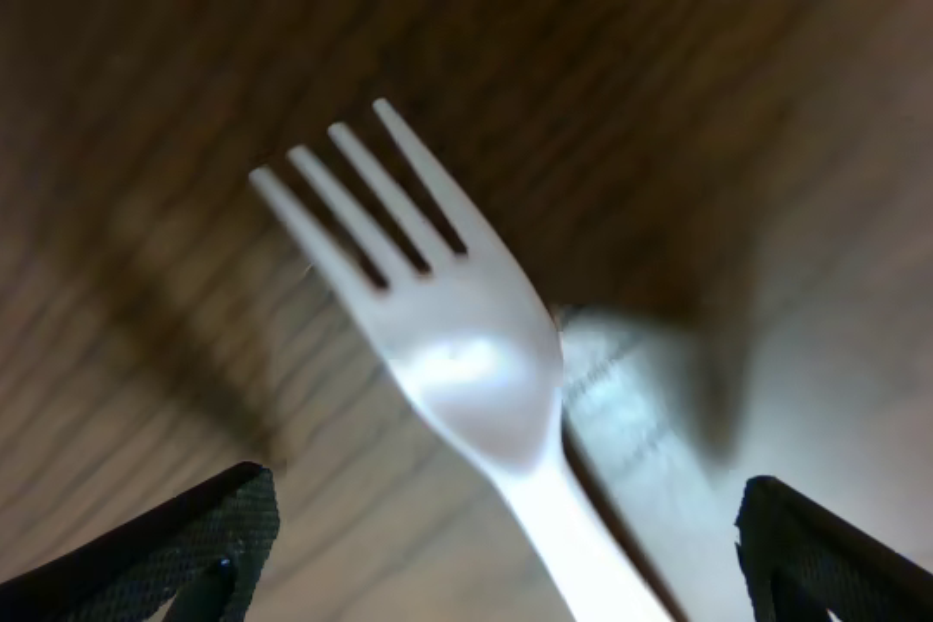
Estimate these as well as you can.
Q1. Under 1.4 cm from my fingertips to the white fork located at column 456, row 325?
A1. Nope

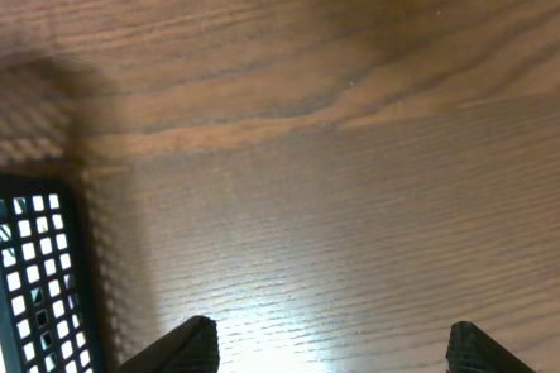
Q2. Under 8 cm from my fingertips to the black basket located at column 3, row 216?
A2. Nope

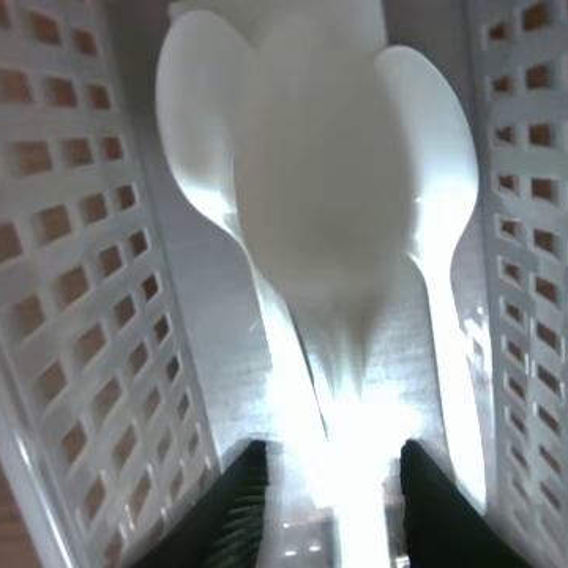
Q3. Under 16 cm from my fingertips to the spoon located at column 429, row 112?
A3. Yep

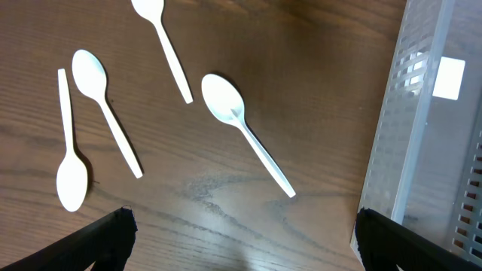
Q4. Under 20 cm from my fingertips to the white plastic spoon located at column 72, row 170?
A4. Nope

